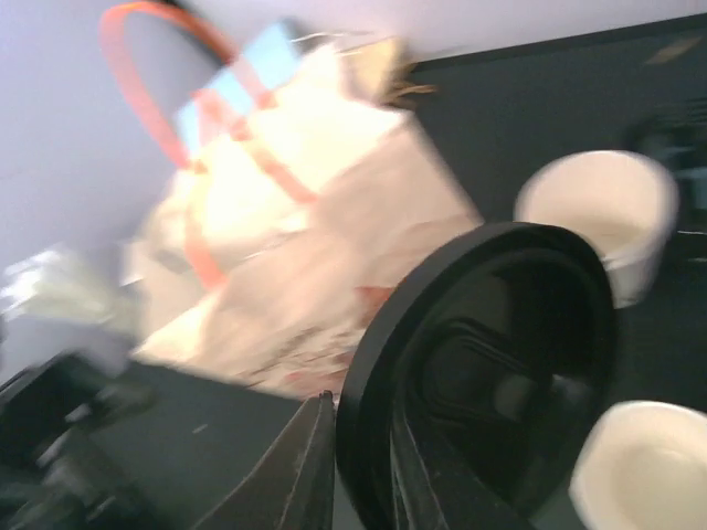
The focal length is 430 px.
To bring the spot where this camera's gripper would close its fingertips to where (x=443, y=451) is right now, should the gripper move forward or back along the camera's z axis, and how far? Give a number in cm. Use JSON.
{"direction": "back", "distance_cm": 2.8}

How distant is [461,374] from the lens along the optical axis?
0.123 metres

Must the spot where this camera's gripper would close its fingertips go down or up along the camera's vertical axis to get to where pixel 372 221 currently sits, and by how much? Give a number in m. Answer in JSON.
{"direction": "up", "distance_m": 0.059}

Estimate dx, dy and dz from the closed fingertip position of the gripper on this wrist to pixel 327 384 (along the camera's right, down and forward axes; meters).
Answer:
(-0.021, 0.068, 0.276)

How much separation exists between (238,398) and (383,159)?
44.5cm

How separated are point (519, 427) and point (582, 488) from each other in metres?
0.150

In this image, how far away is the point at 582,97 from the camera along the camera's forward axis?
1.555 ft

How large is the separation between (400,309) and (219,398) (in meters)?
0.558

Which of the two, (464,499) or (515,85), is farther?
(515,85)

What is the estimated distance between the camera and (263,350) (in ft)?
0.964

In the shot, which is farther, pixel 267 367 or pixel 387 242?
pixel 267 367

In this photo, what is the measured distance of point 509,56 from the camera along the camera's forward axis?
55.8cm

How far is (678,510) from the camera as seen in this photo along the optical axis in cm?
21.8

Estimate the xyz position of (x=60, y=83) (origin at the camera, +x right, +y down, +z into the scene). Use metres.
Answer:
(-0.460, -0.292, 0.680)

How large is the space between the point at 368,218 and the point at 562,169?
16.6 cm

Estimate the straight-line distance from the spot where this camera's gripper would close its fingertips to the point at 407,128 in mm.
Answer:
162

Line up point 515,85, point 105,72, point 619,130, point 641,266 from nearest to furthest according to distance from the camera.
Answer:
point 641,266, point 619,130, point 515,85, point 105,72

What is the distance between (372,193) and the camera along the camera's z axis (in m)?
0.237

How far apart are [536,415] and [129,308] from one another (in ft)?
2.047

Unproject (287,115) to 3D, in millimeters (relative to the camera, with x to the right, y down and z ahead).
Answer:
(-39, -97, 276)

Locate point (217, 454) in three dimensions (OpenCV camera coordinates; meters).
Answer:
(-0.168, 0.239, 0.547)

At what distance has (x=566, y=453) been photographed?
0.141 m

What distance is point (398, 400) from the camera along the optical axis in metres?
0.088

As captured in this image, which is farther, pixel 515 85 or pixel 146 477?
pixel 146 477

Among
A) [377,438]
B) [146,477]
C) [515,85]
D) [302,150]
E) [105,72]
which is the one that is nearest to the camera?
[377,438]

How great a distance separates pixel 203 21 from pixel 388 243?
772 mm

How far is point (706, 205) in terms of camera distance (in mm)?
361
